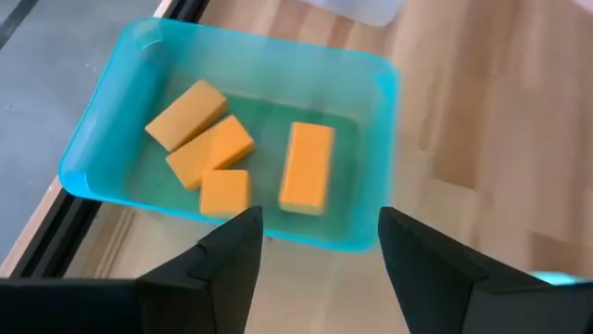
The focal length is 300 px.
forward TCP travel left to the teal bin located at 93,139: 8 centimetres.
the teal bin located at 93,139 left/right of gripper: Left.
